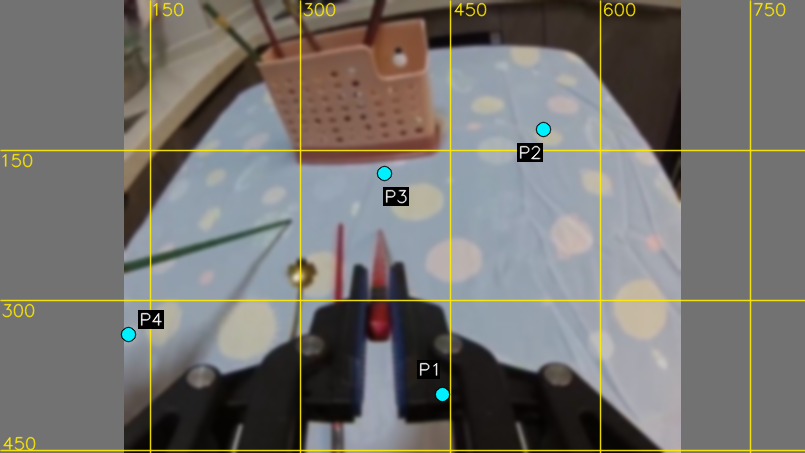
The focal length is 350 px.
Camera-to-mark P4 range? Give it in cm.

29.3

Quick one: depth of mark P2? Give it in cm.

40.2

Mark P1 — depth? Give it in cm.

6.9

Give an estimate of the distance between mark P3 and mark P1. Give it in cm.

34.6

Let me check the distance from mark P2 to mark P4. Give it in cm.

54.8

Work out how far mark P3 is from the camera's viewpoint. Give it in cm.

40.0

